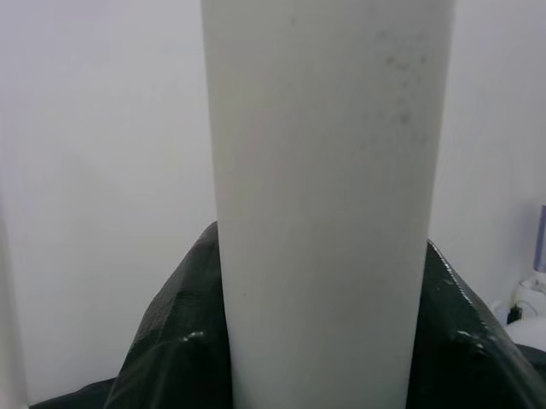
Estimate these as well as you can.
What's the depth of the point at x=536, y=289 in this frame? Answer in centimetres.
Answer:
80.6 centimetres
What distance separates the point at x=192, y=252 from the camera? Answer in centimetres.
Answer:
7.2 centimetres
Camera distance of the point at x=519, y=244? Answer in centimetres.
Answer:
82.7 centimetres
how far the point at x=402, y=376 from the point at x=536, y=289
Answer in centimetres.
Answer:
97.0 centimetres
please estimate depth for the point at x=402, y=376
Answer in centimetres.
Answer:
6.1 centimetres
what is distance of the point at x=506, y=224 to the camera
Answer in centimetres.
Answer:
81.1 centimetres
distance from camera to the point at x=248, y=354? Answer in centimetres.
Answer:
6.0 centimetres
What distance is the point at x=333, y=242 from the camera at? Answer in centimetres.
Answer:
5.4 centimetres
